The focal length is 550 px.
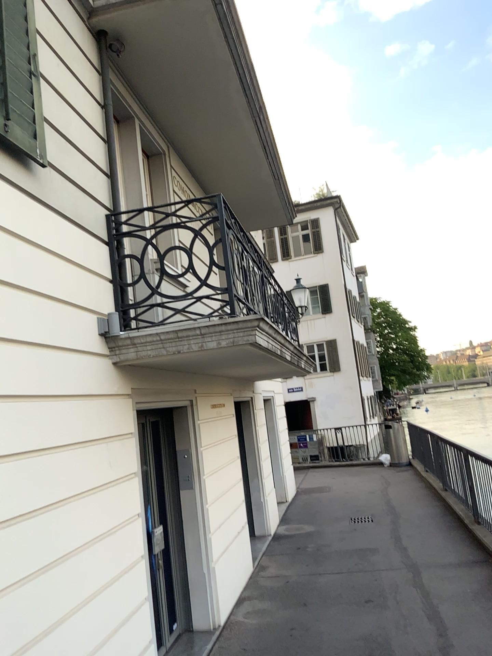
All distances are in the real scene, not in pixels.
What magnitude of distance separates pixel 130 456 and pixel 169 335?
2.92ft

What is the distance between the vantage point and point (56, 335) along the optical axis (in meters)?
3.02

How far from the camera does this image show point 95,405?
336 centimetres

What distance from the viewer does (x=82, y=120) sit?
12.3ft

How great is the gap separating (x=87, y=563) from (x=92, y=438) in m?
0.69

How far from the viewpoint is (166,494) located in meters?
4.95

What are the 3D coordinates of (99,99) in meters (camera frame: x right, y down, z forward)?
(-1.11, -1.71, 4.14)

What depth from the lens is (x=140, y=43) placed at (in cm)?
451

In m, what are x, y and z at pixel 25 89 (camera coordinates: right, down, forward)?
(-1.13, -1.20, 2.78)

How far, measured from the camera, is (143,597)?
3.70 metres

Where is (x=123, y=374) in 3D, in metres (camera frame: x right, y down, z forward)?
(-0.89, 0.34, 3.91)

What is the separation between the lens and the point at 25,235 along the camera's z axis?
2.85 m

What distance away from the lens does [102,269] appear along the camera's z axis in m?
3.77

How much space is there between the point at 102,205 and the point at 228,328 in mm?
1368

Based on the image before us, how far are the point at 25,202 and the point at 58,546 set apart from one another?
1775 millimetres

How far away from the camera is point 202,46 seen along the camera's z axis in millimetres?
4520
